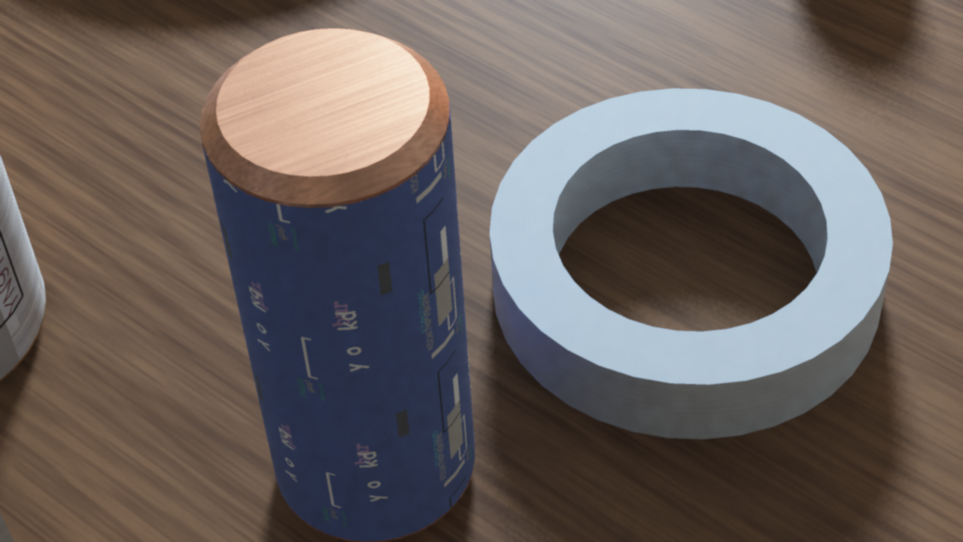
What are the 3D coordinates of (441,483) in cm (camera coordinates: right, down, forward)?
(-1.0, 5.3, 44.9)

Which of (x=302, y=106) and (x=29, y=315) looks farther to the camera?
(x=29, y=315)

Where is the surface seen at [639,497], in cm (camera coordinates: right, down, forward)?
(4.1, 5.9, 46.7)

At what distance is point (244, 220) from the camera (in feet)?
1.225

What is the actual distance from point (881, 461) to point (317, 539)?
0.150 meters

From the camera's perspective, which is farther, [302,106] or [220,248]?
[220,248]

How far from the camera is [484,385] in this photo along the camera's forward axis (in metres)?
0.493

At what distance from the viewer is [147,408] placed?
1.615 ft

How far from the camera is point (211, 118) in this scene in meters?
0.375

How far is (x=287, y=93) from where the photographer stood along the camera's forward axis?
37.7 cm

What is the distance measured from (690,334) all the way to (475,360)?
6.4 centimetres

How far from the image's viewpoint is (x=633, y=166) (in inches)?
20.85

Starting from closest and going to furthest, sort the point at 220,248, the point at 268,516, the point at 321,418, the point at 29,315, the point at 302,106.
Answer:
the point at 302,106 → the point at 321,418 → the point at 268,516 → the point at 29,315 → the point at 220,248

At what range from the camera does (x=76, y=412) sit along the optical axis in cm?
49.2

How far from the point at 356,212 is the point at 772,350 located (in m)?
0.147

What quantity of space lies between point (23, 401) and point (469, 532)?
0.132 m

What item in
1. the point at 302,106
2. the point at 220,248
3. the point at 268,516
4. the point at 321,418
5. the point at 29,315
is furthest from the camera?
the point at 220,248

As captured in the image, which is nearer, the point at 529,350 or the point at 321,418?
the point at 321,418

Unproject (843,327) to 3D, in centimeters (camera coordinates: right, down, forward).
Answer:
(9.5, 1.5, 47.0)

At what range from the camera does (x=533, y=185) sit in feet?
1.670

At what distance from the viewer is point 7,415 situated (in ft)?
1.616

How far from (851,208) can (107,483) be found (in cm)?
21.7

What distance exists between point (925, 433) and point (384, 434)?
0.152m
